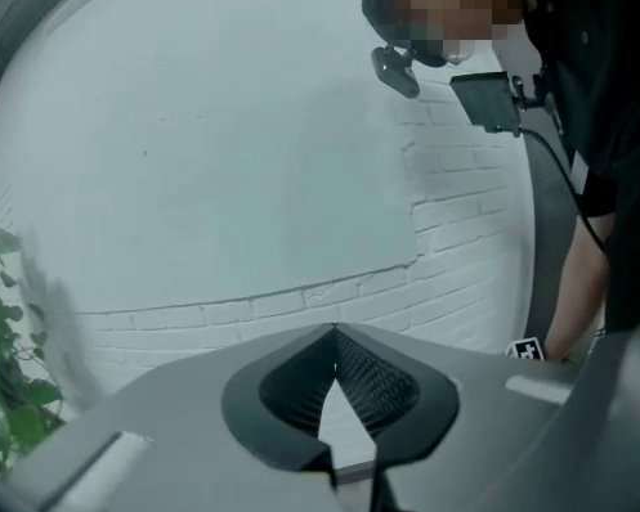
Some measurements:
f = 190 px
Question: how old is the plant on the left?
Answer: i can't tell the plant's age from a photo.

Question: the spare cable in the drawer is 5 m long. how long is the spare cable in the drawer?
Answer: 5 m

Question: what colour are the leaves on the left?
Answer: green

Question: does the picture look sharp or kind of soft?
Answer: it looks kind of soft, with fine details a bit blurry.

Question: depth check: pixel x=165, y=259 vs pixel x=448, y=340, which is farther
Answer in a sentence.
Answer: For pixel x=165, y=259 versus pixel x=448, y=340, the deeper object is pixel x=448, y=340.

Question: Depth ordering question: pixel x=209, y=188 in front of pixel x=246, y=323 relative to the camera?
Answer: yes

